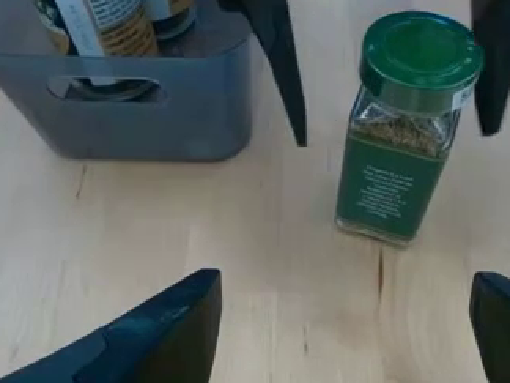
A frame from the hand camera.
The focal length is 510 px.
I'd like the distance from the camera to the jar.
It's roughly 18.7 cm from the lens.

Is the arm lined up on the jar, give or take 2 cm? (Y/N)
N

